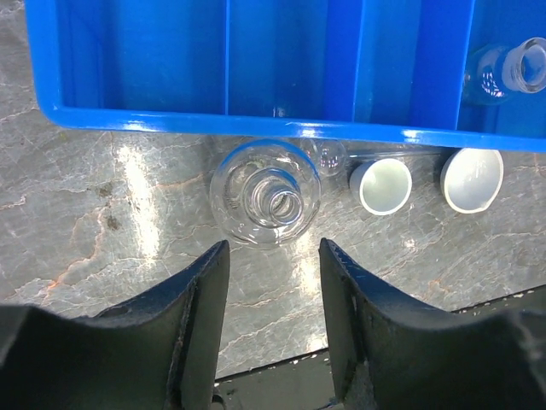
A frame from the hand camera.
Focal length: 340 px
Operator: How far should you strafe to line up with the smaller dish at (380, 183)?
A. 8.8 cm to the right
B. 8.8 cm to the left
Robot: A
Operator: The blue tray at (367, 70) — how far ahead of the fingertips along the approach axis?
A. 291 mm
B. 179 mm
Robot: B
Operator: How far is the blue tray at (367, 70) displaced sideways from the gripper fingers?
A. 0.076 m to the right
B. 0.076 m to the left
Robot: A
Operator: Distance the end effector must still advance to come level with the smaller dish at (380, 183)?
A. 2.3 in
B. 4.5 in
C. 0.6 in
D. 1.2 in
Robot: B
